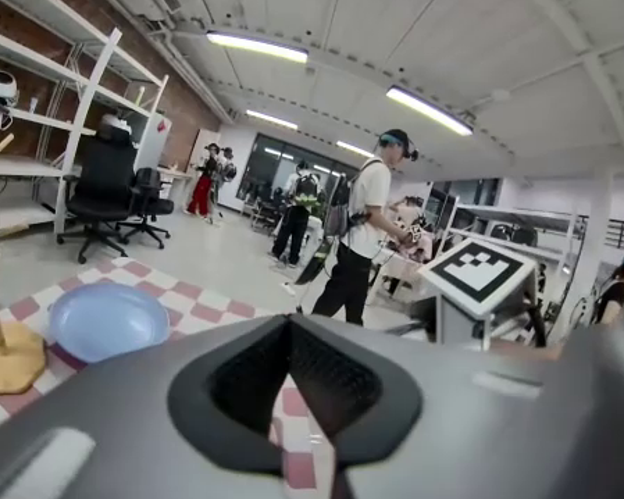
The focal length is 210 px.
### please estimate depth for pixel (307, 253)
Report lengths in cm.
It's about 357.5cm away.

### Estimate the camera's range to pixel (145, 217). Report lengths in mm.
I'd estimate 1911mm.

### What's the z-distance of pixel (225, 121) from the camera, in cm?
About 449.0cm from the camera.

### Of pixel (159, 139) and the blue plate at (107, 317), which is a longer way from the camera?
Probably pixel (159, 139).

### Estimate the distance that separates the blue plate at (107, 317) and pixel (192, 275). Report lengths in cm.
~166.6cm

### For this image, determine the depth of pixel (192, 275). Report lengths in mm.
Somewhere near 1836mm.

